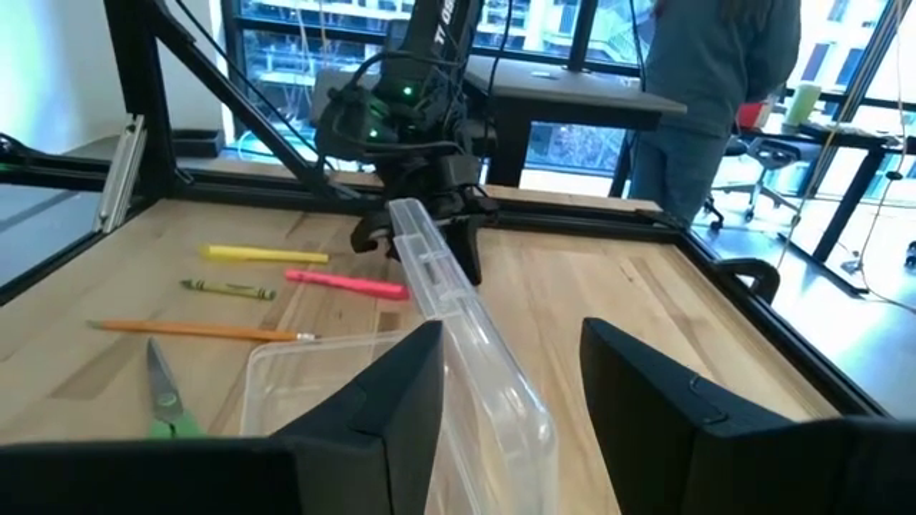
Suppose a light puff of air blows the yellow-green crayon near (198, 285) slightly toward the camera's left. Do the yellow-green crayon near (198, 285) and the pink pen near (387, 291) end up further apart or closer together? Further apart
If the image centre were the origin and the x-axis pointed right, would the yellow-green crayon near (198, 285)'s x value be negative or positive? Negative
